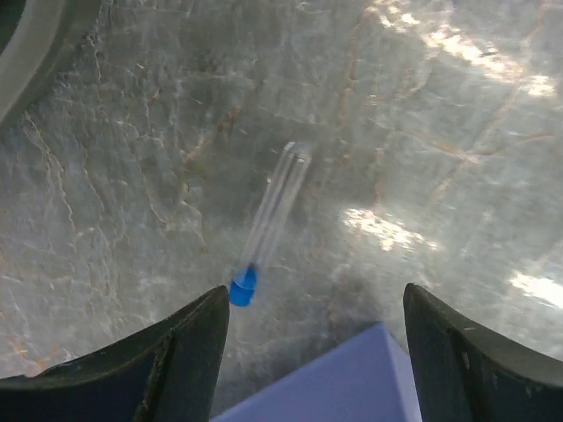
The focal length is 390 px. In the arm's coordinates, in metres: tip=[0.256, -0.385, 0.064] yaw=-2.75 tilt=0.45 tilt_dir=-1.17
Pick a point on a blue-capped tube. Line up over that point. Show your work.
Blue-capped tube: at (267, 221)
Where the gripper would land: (317, 236)
Error right in the picture: about -0.025 m
Error up in the picture: about 0.008 m
Picture right, in the arm's axes = (cos(yaw), sin(yaw)) = (cos(-2.75), sin(-2.75)) = (-0.924, -0.382)
Picture up, in the arm's axes = (-sin(yaw), cos(yaw)) = (0.382, -0.924)
Move = error right * picture right + error up * picture up = -0.025 * (-0.924, -0.382) + 0.008 * (0.382, -0.924) = (0.026, 0.002) m
Target = tip + move = (0.256, -0.385) + (0.026, 0.002) = (0.282, -0.383) m
Length of the move = sqrt(0.026^2 + 0.002^2) = 0.026 m
Lined up before the move (within 0.02 m)? 0.026 >= 0.02, so no
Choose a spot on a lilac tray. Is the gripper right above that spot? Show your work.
Lilac tray: at (325, 410)
Where the gripper would land: (317, 236)
Error right in the picture: about 0.004 m
Error up in the picture: about -0.080 m
Picture right, in the arm's axes = (cos(yaw), sin(yaw)) = (cos(-2.75), sin(-2.75)) = (-0.924, -0.382)
Picture up, in the arm's axes = (-sin(yaw), cos(yaw)) = (0.382, -0.924)
Move = error right * picture right + error up * picture up = 0.004 * (-0.924, -0.382) + (-0.080) * (0.382, -0.924) = (-0.034, 0.072) m
Target = tip + move = (0.256, -0.385) + (-0.034, 0.072) = (0.222, -0.313) m
Length of the move = sqrt((-0.034)^2 + 0.072^2) = 0.080 m
Lined up (within 0.02 m)? 0.080 >= 0.02, so no
